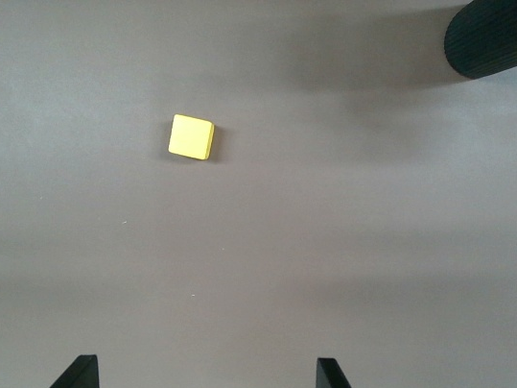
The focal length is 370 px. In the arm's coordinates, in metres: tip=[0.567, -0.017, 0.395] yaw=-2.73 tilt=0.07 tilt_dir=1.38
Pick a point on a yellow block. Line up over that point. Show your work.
Yellow block: at (191, 133)
Spot straight below the gripper: (236, 225)
Gap right in the picture ≈ -0.056 m
Gap up in the picture ≈ 0.130 m
Picture right, in the arm's axes = (cos(yaw), sin(yaw)) = (cos(-2.73), sin(-2.73)) = (-0.916, -0.400)
Picture up, in the arm's axes = (-sin(yaw), cos(yaw)) = (0.400, -0.916)
Move = gap right · picture right + gap up · picture up = -0.056 · (-0.916, -0.400) + 0.130 · (0.400, -0.916) = (0.103, -0.097) m
Target = tip + move = (0.567, -0.017) + (0.103, -0.097) = (0.670, -0.114) m
Length of the move = √(0.103² + (-0.097)²) = 0.141 m
Lined up already (within 0.02 m)? 0.141 ≥ 0.02, so no
